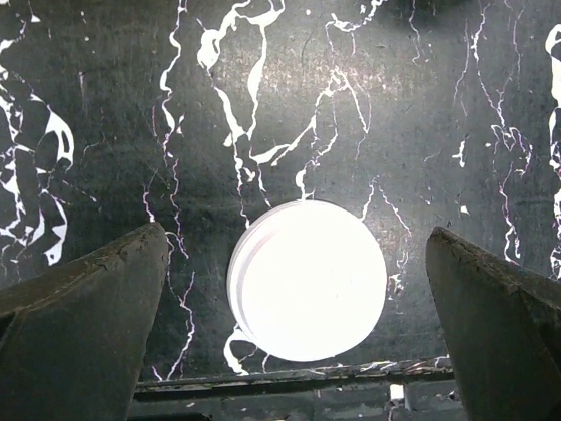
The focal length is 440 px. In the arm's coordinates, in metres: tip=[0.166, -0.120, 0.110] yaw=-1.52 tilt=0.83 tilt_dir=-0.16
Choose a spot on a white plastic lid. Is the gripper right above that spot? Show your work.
White plastic lid: pixel (308, 266)
Going straight down, the gripper lands at: (258, 203)
Offset right in the picture ~ 0.024 m
Offset up in the picture ~ -0.033 m
Picture right, in the arm's axes = (cos(yaw), sin(yaw)) = (cos(-1.52), sin(-1.52)) = (0.051, -0.999)
Picture up, in the arm's axes = (-sin(yaw), cos(yaw)) = (0.999, 0.051)
Move = offset right * picture right + offset up * picture up = 0.024 * (0.051, -0.999) + (-0.033) * (0.999, 0.051) = (-0.032, -0.026) m
Target = tip + move = (0.166, -0.120) + (-0.032, -0.026) = (0.134, -0.146) m
Length of the move = sqrt((-0.032)**2 + (-0.026)**2) = 0.041 m
Lined up (within 0.02 m)? 0.041 >= 0.02, so no
